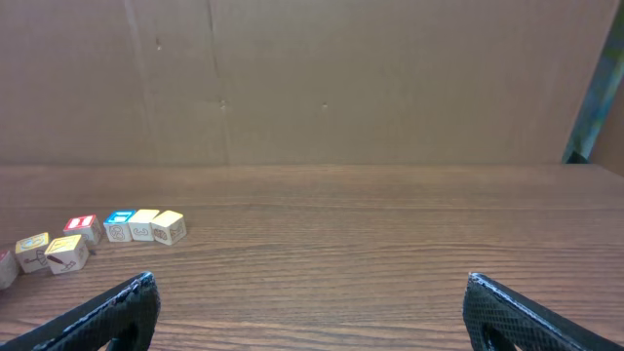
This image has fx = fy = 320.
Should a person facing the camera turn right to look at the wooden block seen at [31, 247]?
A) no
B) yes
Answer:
B
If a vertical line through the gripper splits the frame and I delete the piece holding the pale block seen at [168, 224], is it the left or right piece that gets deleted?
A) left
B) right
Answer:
A
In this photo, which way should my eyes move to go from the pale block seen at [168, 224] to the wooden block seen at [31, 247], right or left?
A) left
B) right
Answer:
A
